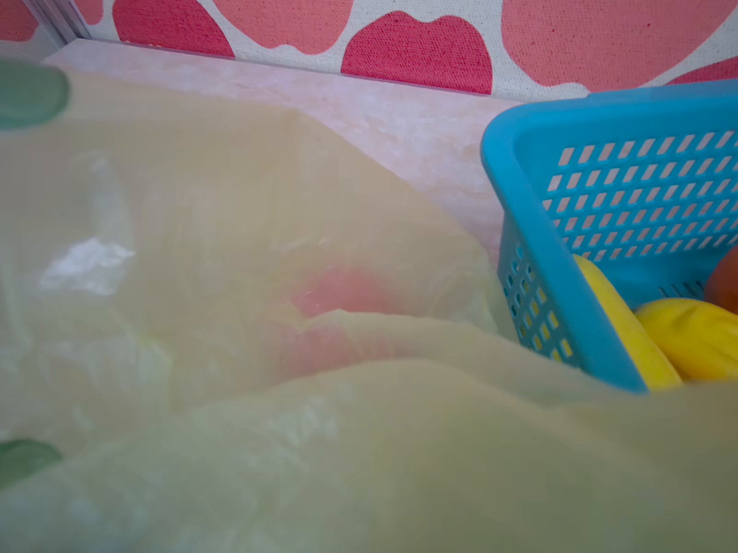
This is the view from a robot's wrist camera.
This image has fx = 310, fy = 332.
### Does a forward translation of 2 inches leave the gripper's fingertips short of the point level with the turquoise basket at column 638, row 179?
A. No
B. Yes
B. Yes

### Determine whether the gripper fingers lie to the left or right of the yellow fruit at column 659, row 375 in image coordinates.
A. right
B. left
B. left

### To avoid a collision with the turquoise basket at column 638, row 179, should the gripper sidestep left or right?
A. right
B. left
B. left

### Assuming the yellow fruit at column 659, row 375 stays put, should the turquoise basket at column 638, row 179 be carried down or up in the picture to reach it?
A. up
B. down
B. down

